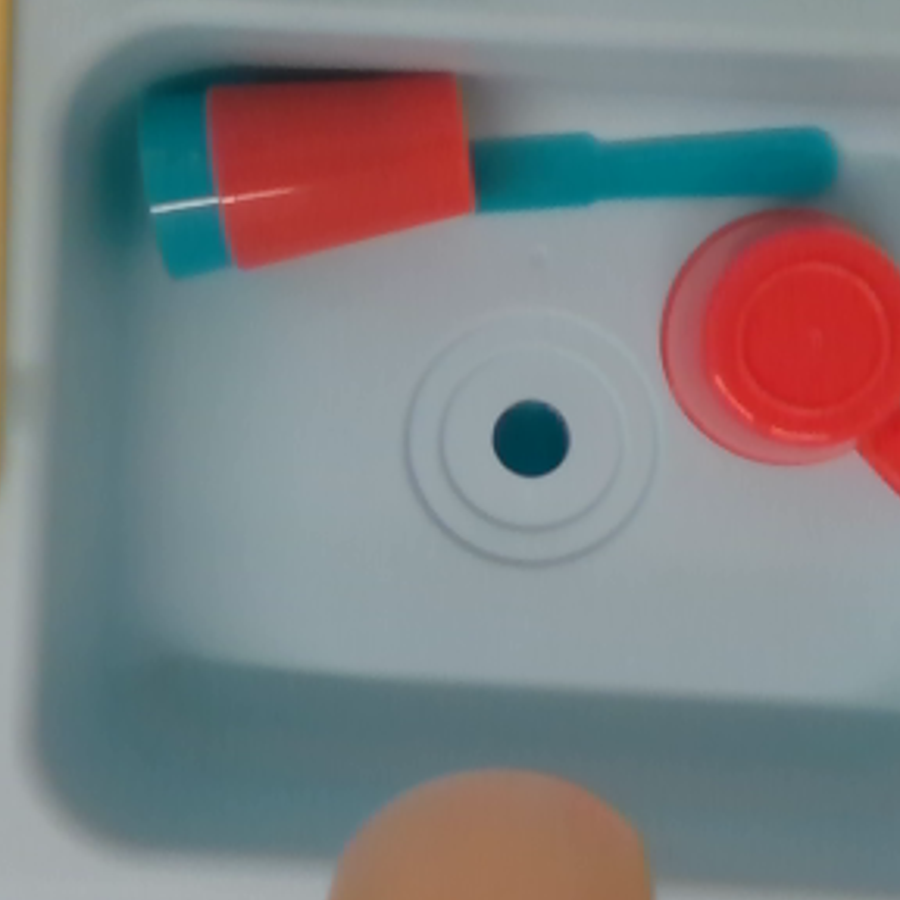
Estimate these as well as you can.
Query: With columns numbered from the right edge, is the column shift that would bring the red cup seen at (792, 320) to the centre positive or negative?
A: negative
B: positive
Result: B: positive
Query: If the camera photo were rotated 360 degrees, which side of the drain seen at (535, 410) would the red cup appear on: right or left?
A: left
B: right
Result: B: right
